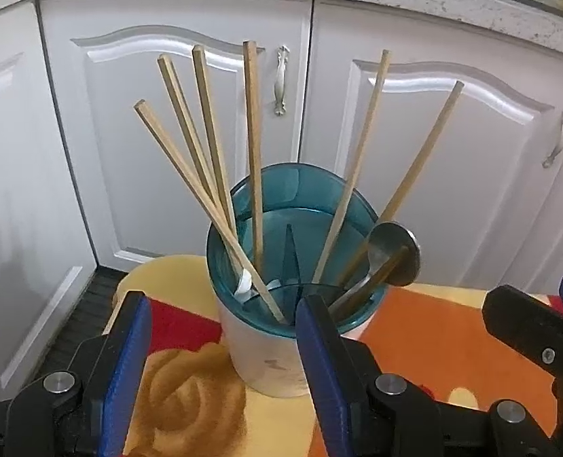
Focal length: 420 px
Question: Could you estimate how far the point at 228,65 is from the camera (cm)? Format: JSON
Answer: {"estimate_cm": 57.4}

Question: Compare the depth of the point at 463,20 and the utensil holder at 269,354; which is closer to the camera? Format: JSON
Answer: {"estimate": "utensil holder at 269,354"}

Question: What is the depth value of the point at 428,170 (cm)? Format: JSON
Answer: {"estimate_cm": 63.4}

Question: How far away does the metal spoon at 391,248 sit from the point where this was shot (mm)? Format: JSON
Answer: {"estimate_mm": 243}

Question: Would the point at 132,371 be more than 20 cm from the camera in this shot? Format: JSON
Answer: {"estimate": false}

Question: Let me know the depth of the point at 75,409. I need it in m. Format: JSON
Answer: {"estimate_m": 0.071}

